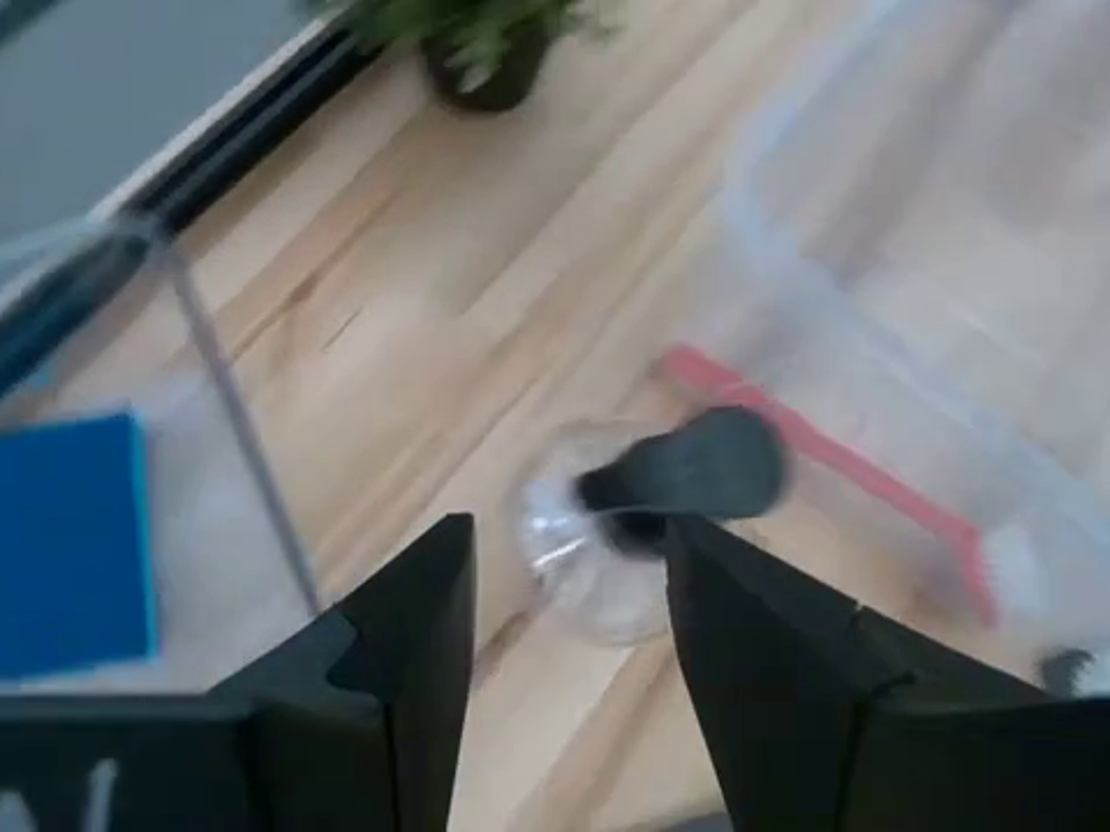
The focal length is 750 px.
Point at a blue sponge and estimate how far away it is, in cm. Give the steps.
Location: (68, 608)
Edges: (52, 426), (71, 668)
Span in the image = √((71 − 52)² + (668 − 426)²) = 243 px
Actual span ≈ 10.1 cm
Depth = focal length × actual span ÷ span in the image = 750 × 10.1 ÷ 243 = 31.2 cm
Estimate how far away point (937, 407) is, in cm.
21.9
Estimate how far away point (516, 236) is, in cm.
38.4
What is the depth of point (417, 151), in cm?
39.1
